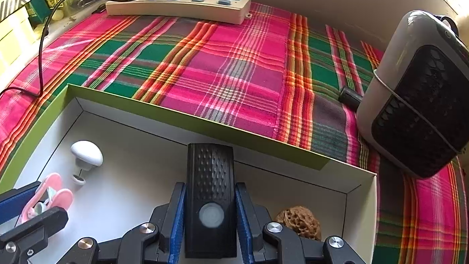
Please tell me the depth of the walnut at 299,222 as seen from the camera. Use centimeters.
9.3
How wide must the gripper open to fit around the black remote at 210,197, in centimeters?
2.6
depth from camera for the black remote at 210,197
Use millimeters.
105
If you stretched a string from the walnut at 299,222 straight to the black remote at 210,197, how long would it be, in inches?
1.9
